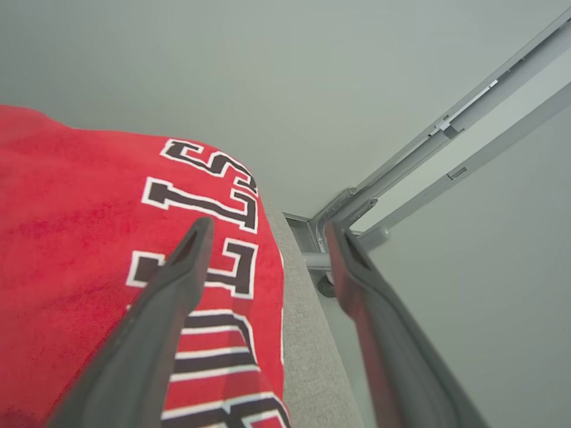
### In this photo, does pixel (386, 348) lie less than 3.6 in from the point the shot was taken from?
Yes

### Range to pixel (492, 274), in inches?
Roughly 20.4 in

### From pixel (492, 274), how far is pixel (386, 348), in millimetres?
Roughly 574 mm

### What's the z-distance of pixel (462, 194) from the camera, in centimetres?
Roughly 58.1 cm

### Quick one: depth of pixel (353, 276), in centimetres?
Roughly 8.0 cm

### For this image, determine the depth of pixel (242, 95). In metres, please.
Roughly 0.490 m

